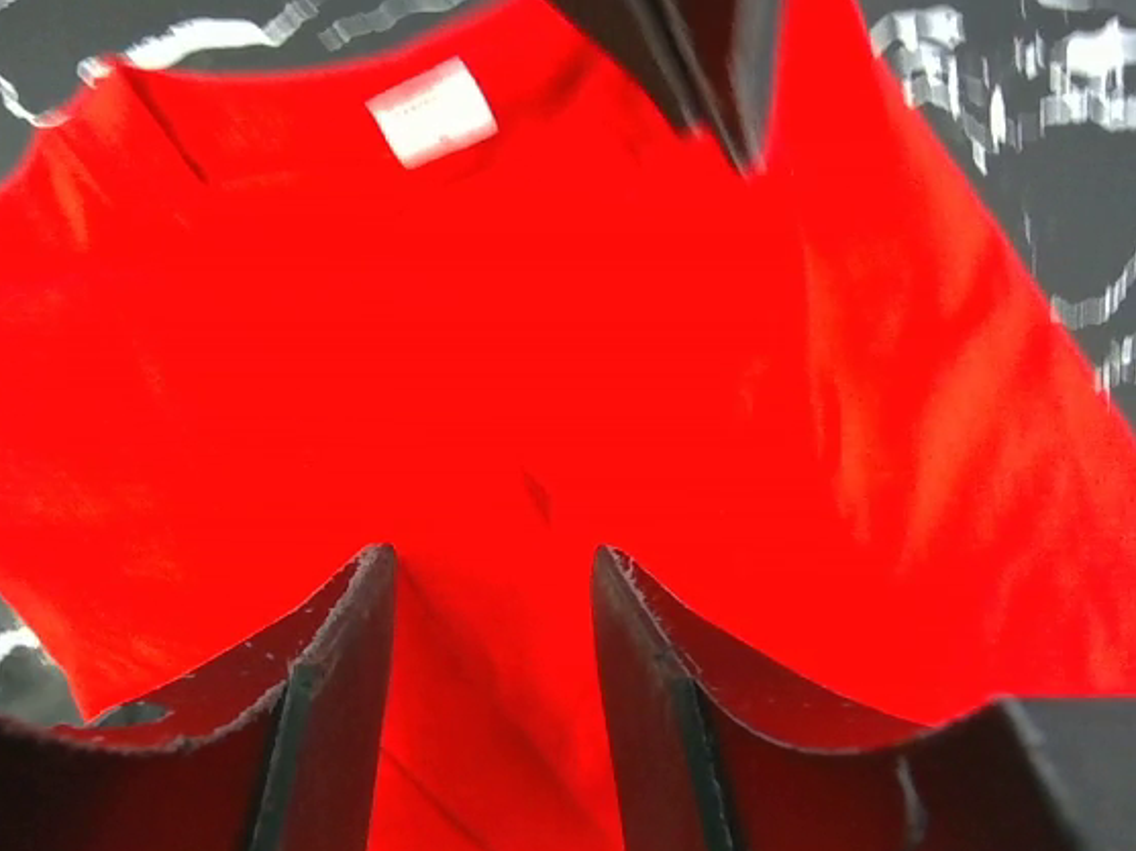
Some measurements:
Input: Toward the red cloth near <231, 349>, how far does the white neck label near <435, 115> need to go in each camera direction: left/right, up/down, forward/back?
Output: 4.7 cm left, 5.8 cm down and 0.9 cm back.
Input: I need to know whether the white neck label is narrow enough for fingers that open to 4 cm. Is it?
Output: Yes.
